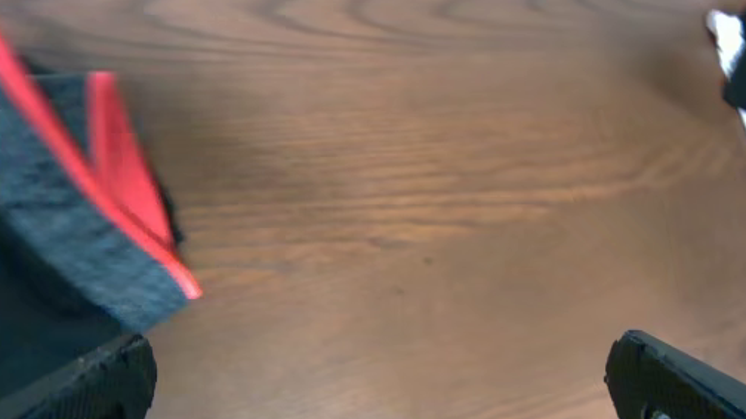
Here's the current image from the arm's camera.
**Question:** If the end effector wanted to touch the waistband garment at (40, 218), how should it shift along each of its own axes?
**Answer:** left: 17.0 cm, down: 4.6 cm, forward: 13.5 cm

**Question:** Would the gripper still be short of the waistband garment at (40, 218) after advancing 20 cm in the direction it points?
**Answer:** nope

